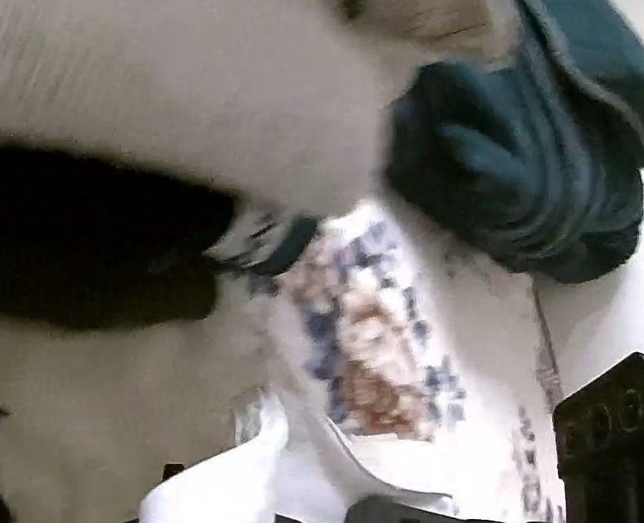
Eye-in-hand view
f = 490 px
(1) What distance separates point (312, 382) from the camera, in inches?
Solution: Roughly 9.0 in from the viewpoint.
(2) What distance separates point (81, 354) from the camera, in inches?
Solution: Roughly 5.5 in from the viewpoint.
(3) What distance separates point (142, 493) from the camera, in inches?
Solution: Roughly 5.4 in from the viewpoint.
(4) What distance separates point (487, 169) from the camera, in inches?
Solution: Roughly 12.7 in from the viewpoint.
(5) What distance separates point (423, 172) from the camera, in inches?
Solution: Roughly 13.7 in from the viewpoint.
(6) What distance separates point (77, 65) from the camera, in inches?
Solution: Roughly 2.9 in from the viewpoint.
